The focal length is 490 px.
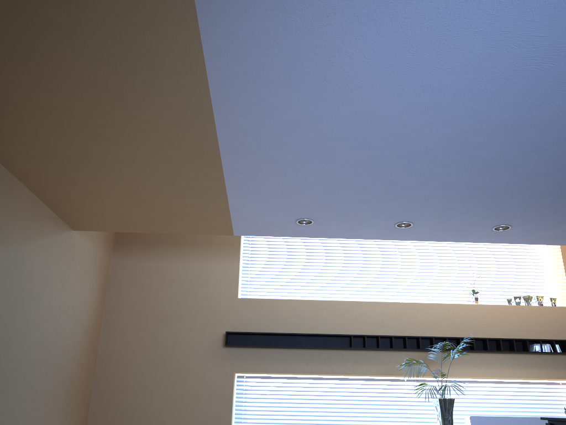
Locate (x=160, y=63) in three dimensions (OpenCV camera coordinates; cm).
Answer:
(-80, -106, 320)

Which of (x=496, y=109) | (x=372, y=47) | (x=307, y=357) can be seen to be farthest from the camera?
(x=307, y=357)

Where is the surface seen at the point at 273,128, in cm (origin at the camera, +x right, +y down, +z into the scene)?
(-8, -78, 394)

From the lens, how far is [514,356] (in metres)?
7.72

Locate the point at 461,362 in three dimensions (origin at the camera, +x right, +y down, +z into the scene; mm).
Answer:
(2785, 2134, 7656)

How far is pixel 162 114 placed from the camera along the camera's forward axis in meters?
3.77

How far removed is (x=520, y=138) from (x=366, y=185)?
4.79 feet

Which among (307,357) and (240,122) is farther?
(307,357)

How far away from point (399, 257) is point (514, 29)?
237 inches

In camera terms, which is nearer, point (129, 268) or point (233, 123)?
point (233, 123)

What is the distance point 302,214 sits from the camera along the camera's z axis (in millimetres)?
5697

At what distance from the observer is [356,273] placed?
844cm

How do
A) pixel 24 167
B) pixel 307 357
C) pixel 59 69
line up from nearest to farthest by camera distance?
1. pixel 59 69
2. pixel 24 167
3. pixel 307 357

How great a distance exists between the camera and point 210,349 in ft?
24.8

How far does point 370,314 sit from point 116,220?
13.7 ft

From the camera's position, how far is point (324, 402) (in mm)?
7723

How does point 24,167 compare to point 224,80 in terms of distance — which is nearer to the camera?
point 224,80

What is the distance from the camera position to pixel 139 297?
7.80 meters

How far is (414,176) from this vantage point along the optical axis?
471 cm

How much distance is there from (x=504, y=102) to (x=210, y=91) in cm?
212

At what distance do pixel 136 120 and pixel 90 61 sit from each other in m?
0.72

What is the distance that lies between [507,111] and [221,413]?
574 cm

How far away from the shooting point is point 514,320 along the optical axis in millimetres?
7912
